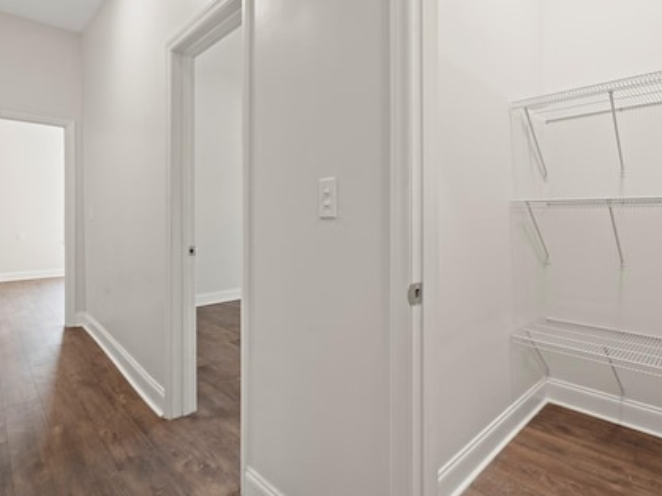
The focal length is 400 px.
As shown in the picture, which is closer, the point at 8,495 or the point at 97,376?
the point at 8,495

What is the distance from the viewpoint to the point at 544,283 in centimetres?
210

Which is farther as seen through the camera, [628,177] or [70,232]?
[70,232]

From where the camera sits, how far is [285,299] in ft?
4.59

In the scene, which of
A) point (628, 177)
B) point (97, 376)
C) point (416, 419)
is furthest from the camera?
point (97, 376)

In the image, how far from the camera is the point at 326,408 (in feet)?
4.10

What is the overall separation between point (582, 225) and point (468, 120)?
95cm

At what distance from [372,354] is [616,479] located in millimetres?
1256

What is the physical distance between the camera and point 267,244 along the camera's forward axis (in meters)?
1.48

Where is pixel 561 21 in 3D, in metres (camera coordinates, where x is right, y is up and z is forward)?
(1.28, 1.26, 1.95)

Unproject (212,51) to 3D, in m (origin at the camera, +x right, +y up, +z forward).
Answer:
(-1.13, 1.97, 4.08)

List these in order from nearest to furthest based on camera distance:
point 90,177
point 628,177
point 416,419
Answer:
point 416,419 < point 628,177 < point 90,177

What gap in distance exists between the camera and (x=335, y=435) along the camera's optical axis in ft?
4.01

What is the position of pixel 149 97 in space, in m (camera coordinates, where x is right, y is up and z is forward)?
(-1.03, 0.89, 2.47)

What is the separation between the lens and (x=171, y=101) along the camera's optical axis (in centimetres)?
215

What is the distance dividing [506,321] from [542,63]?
4.83ft

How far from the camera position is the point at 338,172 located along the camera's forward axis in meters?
1.16

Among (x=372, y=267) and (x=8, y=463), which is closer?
(x=372, y=267)

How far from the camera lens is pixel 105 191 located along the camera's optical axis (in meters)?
3.39

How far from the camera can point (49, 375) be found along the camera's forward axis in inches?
119

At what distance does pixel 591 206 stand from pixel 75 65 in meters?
4.56

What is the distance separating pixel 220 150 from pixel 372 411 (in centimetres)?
444

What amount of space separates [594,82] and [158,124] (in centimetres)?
237
